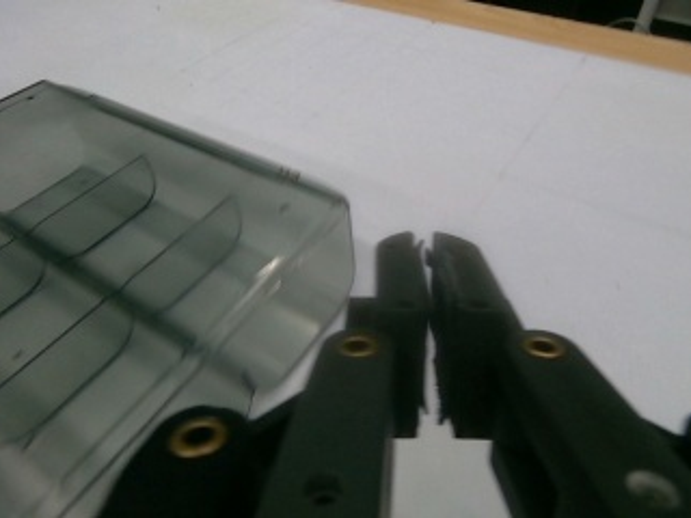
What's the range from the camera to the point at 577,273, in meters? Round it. 0.19 m
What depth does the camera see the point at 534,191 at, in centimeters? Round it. 23 cm
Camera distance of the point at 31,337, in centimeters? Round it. 20 cm
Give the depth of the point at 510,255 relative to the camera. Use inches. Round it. 8 in
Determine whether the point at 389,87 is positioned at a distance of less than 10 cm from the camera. no
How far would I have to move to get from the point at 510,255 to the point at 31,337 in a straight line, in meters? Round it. 0.20 m
